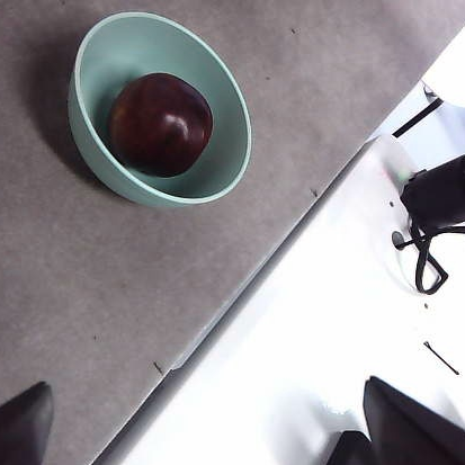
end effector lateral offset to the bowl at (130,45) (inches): left: 2
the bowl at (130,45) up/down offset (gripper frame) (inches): up: 4
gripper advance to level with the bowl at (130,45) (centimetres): 25
